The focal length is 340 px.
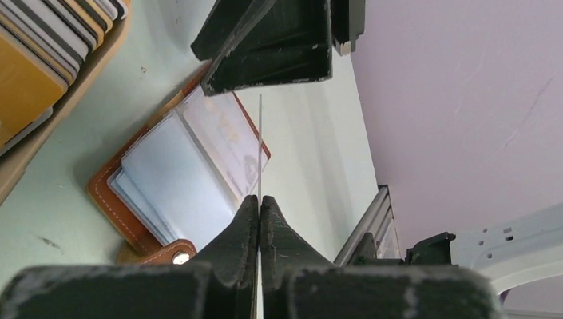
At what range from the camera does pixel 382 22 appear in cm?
68.4

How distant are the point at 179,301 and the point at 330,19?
18.7cm

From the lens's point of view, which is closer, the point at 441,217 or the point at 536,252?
the point at 536,252

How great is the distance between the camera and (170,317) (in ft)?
0.10

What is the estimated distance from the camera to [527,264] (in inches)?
13.94

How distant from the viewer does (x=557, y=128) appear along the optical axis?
0.61m

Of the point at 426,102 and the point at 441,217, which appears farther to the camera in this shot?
the point at 441,217

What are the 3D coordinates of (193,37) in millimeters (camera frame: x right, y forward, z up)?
(-68, 262, 94)

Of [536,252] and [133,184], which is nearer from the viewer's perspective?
[133,184]

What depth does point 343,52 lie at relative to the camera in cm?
21.5

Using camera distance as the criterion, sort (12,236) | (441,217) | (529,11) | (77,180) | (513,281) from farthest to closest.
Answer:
1. (441,217)
2. (529,11)
3. (513,281)
4. (77,180)
5. (12,236)

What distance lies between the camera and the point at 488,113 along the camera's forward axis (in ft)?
2.12

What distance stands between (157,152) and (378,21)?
0.61 m

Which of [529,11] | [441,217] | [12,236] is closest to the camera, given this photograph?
[12,236]

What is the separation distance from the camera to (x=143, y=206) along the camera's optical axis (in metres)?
0.19

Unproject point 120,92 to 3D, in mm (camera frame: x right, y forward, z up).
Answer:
(-94, 196, 39)

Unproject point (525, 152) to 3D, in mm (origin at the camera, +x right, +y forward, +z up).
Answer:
(439, 639, 13)

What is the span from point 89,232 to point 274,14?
0.499 ft

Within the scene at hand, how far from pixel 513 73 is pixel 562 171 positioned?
0.630 feet

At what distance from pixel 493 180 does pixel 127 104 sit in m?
0.69

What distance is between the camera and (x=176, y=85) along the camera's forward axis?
0.782 feet

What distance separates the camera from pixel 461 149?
0.68 meters

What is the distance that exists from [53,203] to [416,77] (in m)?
0.67
